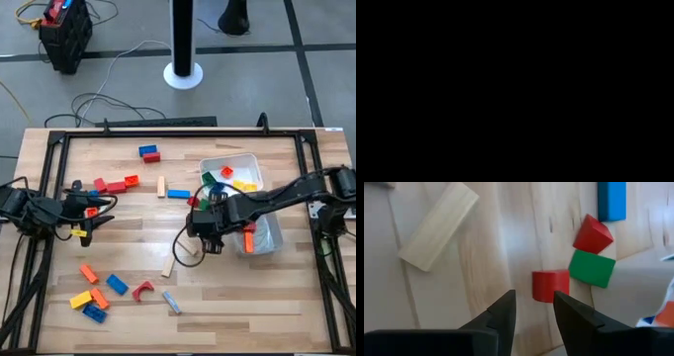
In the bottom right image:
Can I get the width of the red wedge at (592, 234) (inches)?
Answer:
1.3 in
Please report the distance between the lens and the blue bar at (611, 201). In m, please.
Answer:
0.161 m
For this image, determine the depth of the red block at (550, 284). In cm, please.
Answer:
14.7 cm
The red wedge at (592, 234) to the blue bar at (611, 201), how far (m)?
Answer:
0.041 m
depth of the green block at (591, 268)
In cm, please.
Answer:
15.9 cm
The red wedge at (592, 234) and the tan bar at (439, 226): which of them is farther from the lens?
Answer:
the red wedge
